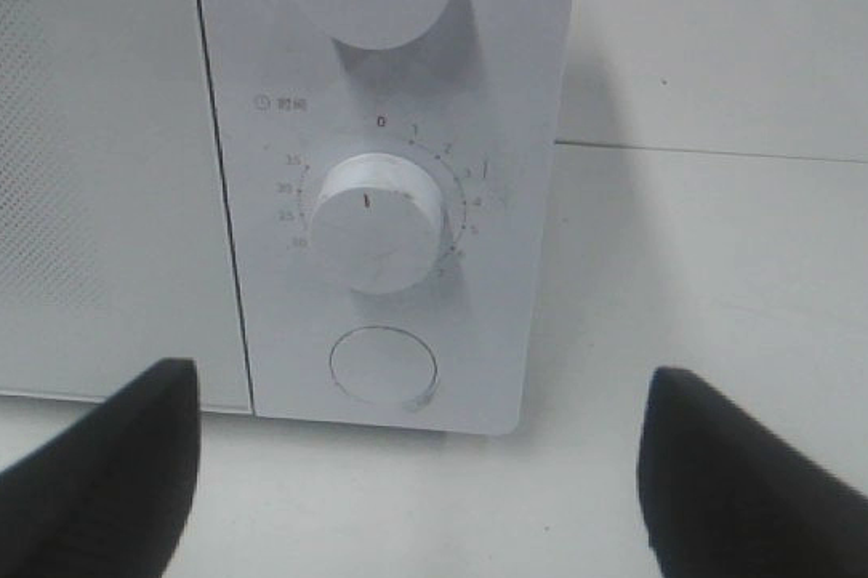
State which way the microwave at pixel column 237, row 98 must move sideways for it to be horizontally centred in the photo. Right.
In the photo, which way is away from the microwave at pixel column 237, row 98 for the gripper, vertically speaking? Down.
